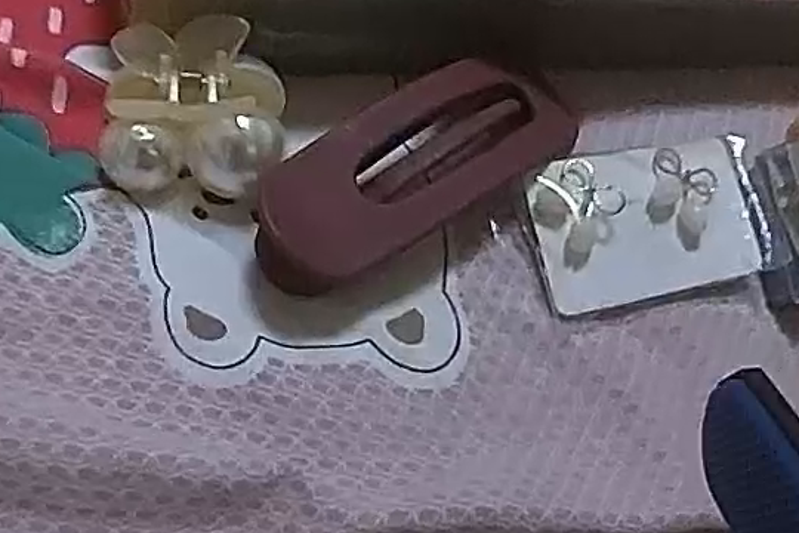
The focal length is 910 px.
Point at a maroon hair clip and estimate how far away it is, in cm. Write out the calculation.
Position in the image: (457, 136)
Opposite edges: (367, 109), (439, 227)
Span in pixels = sqrt((439 - 367)^2 + (227 - 109)^2) = 138 px
True span ≈ 3.2 cm
Distance = focal length * true span / span in pixels = 910 * 3.2 / 138 = 21.1 cm
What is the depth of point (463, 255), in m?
0.219
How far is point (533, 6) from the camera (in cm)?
23.1
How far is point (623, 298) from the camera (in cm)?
21.9
